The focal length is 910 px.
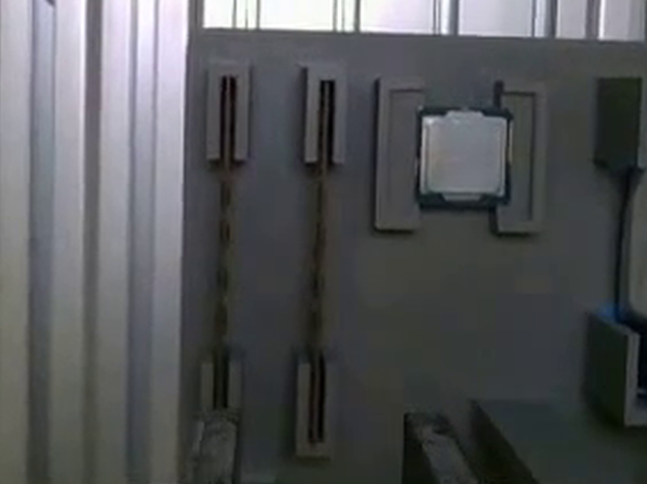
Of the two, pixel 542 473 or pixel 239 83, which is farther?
pixel 239 83

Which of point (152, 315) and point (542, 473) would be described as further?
point (152, 315)

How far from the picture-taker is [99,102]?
1.137 ft

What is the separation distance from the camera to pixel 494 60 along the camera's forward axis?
35.1 cm

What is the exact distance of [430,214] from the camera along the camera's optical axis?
0.36 meters

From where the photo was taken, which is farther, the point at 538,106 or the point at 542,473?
the point at 538,106

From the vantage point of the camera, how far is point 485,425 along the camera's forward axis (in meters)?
0.36

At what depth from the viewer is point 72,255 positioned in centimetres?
35.5

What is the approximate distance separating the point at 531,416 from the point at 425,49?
0.477 feet

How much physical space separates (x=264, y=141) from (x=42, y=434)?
0.486 feet

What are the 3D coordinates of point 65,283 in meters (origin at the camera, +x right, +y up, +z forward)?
(-0.102, -0.016, 0.356)

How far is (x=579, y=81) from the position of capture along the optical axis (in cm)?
35.5

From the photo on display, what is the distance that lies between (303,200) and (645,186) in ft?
0.41

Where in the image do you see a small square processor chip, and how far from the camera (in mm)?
(462,154), 344 mm

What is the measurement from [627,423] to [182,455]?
169 millimetres

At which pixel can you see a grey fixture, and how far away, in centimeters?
[441, 356], 36.7 centimeters

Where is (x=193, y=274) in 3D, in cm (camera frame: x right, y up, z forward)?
(-5.1, -1.2, 35.4)

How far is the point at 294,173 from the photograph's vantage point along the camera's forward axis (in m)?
0.35

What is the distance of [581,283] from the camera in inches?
14.46
